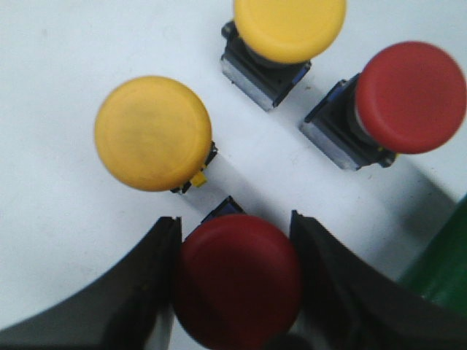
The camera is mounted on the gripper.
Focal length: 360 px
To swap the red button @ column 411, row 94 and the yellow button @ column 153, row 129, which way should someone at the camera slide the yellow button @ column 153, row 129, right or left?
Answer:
right
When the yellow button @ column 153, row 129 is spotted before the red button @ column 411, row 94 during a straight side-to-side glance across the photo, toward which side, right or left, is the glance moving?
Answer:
right
